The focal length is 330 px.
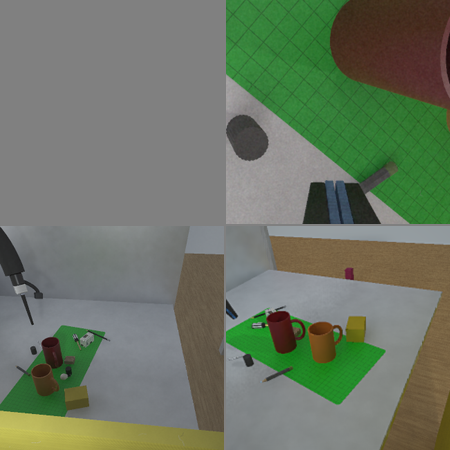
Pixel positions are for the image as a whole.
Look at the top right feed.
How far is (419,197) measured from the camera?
1.057 ft

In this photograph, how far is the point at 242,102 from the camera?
0.225m

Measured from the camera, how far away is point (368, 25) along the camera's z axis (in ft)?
0.652

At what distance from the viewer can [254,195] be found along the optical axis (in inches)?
9.68

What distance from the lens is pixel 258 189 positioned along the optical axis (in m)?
0.246

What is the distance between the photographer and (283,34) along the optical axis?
0.226m

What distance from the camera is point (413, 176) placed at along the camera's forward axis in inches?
12.29

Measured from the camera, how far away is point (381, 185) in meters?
0.298

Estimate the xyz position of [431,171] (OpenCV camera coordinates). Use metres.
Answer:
(0.085, 0.055, 0.321)
